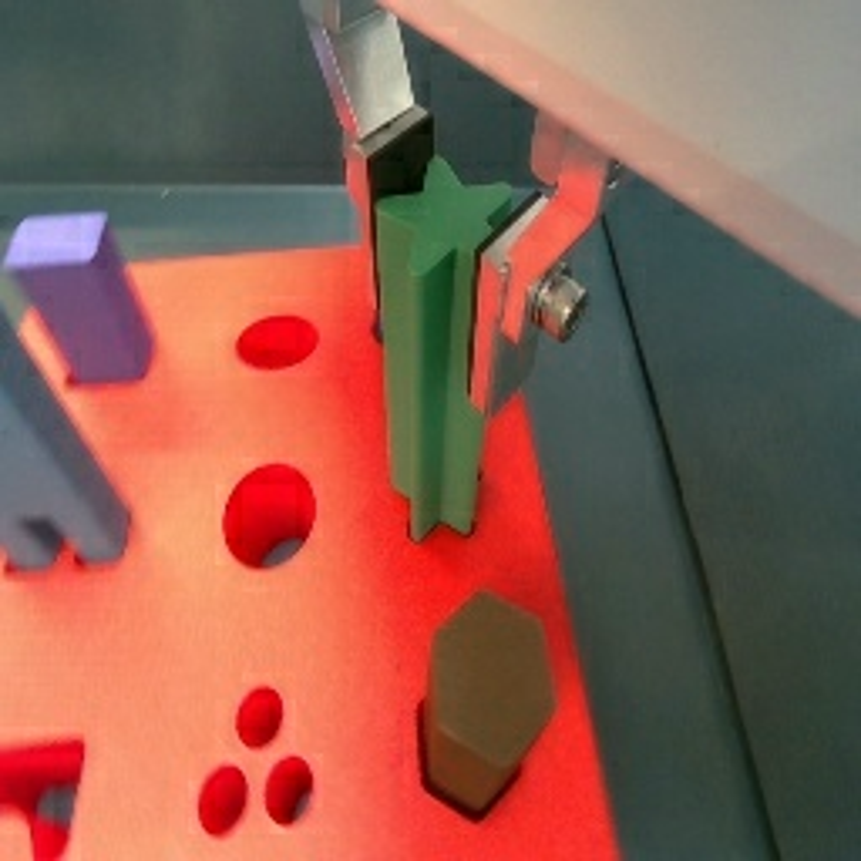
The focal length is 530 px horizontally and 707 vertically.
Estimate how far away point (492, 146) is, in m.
0.36
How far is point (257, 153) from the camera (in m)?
0.35
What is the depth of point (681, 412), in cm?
27.5
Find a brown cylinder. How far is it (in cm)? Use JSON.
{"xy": [479, 704], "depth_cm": 12.6}
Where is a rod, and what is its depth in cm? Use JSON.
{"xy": [432, 375], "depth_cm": 15.1}
